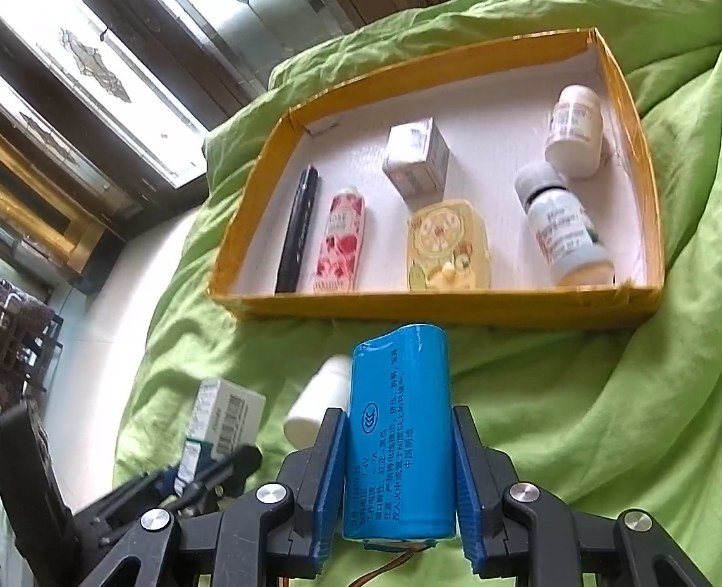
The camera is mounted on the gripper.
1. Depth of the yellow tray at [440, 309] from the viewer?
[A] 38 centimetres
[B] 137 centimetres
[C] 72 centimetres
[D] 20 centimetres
[D]
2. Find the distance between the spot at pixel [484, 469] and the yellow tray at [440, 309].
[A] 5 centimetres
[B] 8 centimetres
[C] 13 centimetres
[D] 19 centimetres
[C]
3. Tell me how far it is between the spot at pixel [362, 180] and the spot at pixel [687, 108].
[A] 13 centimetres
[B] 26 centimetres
[B]
